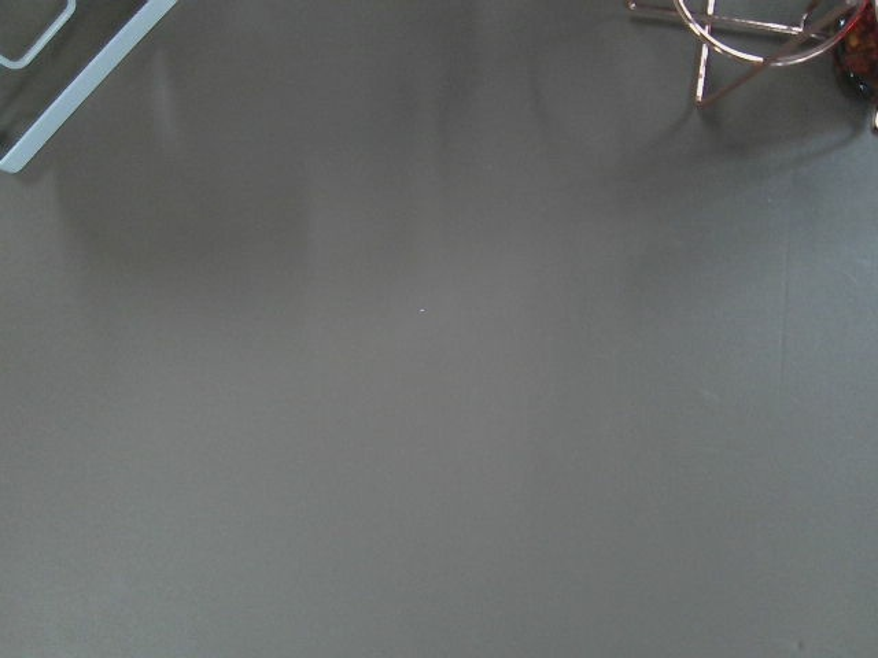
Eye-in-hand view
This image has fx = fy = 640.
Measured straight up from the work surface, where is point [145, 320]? Point [145, 320] is 0.000 meters above the work surface.
